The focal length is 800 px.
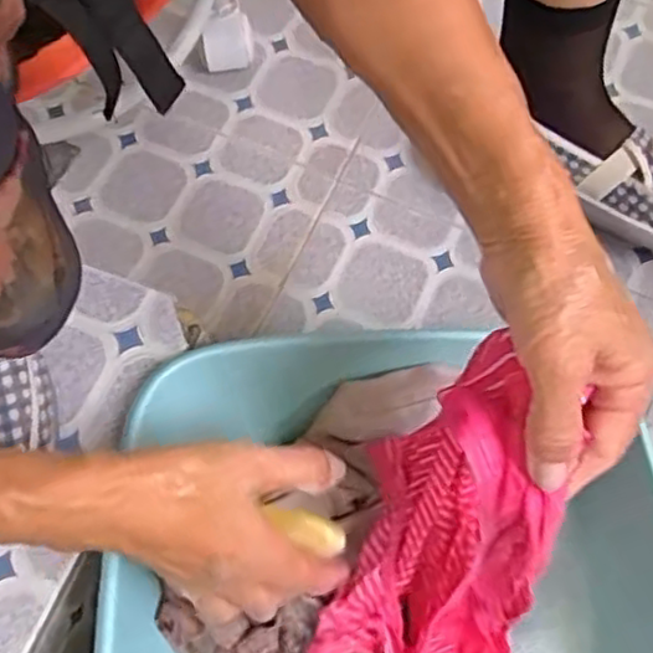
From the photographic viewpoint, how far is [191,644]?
0.503 meters

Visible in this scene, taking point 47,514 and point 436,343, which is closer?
point 47,514

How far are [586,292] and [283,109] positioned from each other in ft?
1.502

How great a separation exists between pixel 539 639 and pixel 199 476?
272 mm

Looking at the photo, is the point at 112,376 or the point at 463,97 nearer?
the point at 463,97

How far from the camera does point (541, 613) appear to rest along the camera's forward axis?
1.706 feet

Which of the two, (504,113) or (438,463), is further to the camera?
(438,463)

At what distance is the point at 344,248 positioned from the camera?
66.1 cm

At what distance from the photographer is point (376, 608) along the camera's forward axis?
1.565ft

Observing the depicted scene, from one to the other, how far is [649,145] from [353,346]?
28.3 centimetres

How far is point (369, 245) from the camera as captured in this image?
2.173 ft

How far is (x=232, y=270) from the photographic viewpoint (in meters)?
0.662

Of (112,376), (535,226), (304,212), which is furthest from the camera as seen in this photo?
(304,212)

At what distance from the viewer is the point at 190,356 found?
498mm

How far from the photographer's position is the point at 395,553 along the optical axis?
46.8cm

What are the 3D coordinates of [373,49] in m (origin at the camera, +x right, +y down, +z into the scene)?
(0.021, -0.125, 0.357)

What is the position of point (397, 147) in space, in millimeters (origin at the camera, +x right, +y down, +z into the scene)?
(63, -159, 702)

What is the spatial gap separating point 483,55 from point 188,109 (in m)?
0.450

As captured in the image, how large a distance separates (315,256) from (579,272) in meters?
0.350

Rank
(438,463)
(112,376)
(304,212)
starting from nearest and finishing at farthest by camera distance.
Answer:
(438,463) → (112,376) → (304,212)

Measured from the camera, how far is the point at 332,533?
1.469ft

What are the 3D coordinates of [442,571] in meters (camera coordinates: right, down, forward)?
(0.069, 0.144, 0.473)

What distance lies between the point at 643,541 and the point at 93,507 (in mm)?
317
